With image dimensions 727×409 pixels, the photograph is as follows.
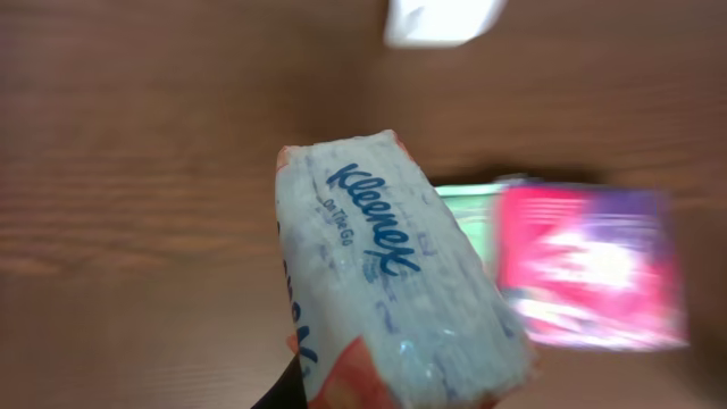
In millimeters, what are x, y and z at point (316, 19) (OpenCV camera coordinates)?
(-46, -170, 339)

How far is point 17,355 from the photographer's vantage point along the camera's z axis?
259mm

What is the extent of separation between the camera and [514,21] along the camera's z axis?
1.225ft

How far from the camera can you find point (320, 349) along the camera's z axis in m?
0.07

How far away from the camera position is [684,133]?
381mm

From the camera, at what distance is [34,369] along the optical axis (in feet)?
0.85

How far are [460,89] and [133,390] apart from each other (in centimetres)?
36.6

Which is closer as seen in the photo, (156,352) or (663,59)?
(156,352)

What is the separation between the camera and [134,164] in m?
0.29

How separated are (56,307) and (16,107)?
6.30 inches

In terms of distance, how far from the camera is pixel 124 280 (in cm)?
27.8

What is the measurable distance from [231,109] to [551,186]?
27.1 centimetres

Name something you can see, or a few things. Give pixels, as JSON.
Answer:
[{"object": "pale blue Kleenex tissue pack", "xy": [386, 273]}]

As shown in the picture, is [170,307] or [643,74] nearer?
[170,307]

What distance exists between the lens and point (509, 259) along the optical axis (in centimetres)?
27.3

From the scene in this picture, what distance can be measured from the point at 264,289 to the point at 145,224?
0.344ft

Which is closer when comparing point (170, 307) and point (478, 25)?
point (170, 307)

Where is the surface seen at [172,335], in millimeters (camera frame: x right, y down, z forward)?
(-147, 99, 276)
